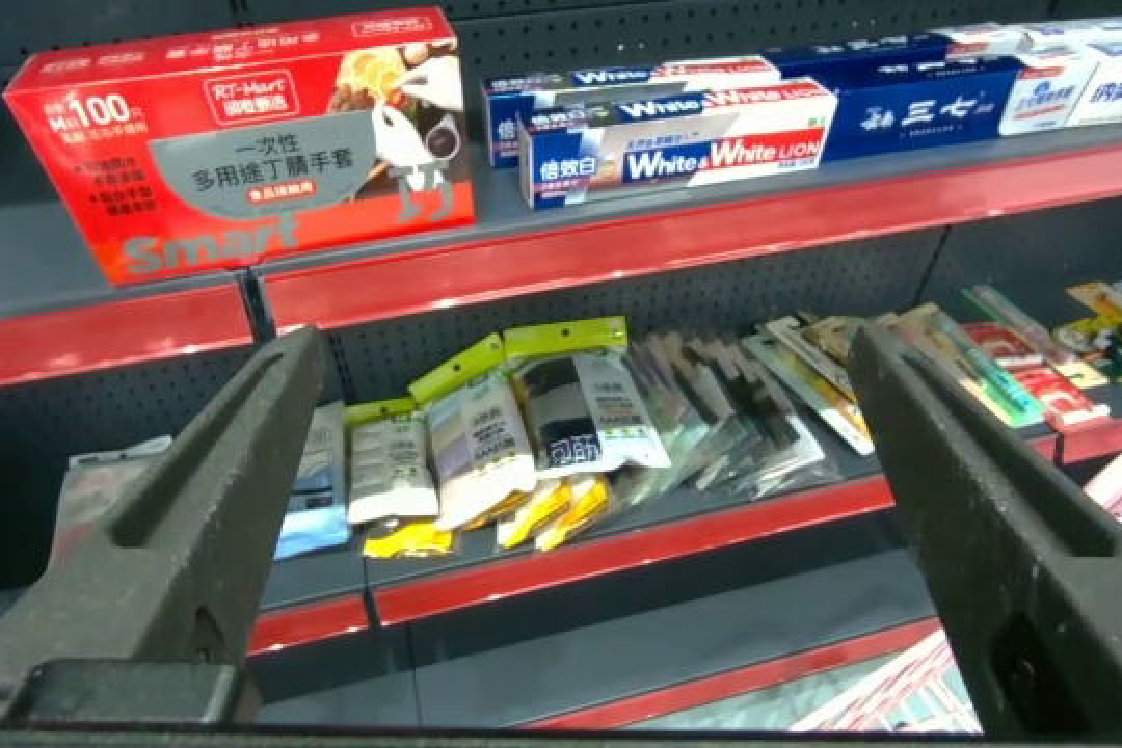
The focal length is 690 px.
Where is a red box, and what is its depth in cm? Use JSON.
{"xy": [237, 146], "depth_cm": 38.4}
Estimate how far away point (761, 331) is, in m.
0.938
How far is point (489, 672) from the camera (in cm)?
100.2
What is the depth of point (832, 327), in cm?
94.0
